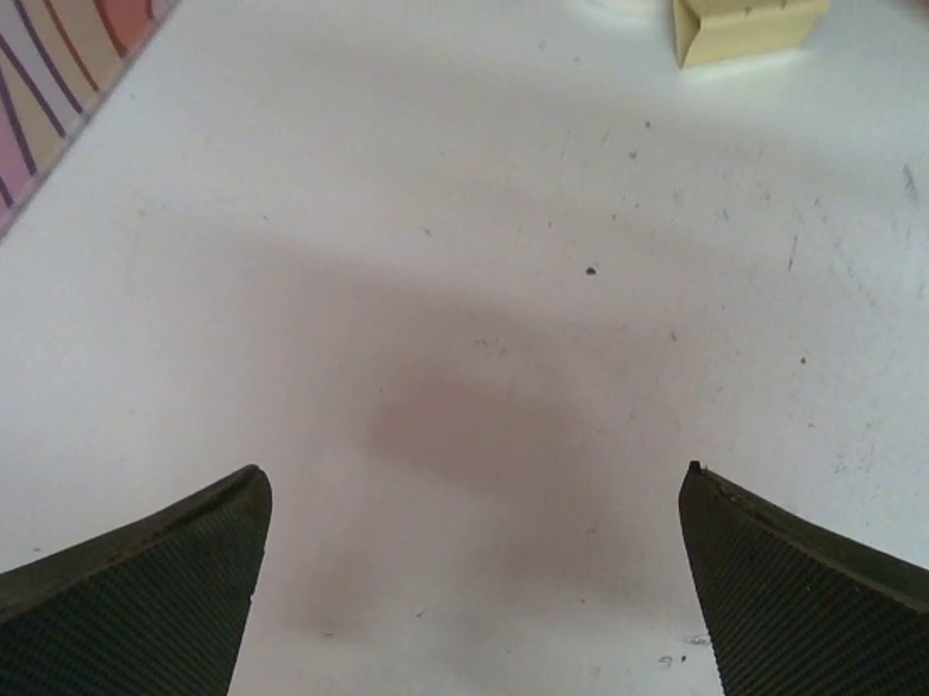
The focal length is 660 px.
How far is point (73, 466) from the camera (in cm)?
20.8
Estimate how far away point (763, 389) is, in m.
0.212
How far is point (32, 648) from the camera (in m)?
0.070
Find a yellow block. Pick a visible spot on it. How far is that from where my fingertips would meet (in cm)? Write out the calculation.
Where the fingertips would meet: at (473, 482), depth ≈ 14.9 cm
Yellow block: at (746, 26), depth ≈ 24.6 cm
Forward = object depth - fingertip depth = 24.6 - 14.9 = 9.7 cm
Right of the fingertips ≈ 10.2 cm
Down from the fingertips ≈ -16.0 cm
Straight-line distance = √(forward² + right² + down²) = √(9.7² + 10.2² + (-16.0)²) = 21.3 cm
